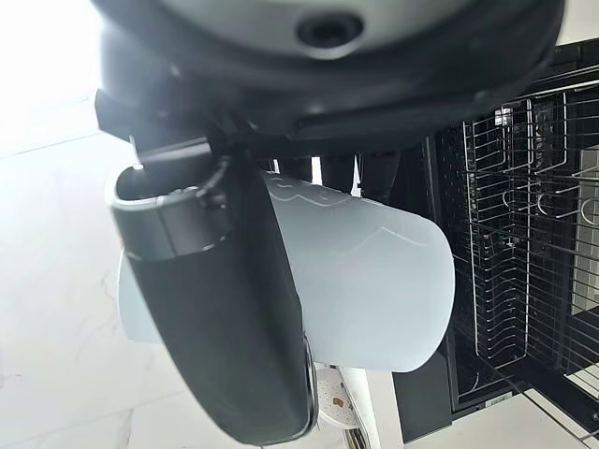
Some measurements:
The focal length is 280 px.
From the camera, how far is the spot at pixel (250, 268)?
2.4 in
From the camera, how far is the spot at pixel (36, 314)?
30.1 in
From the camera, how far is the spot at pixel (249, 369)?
2.7 in
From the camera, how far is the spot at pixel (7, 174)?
27.1 in
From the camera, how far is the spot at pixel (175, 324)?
2.4 in
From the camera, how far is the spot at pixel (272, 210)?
3.0 in
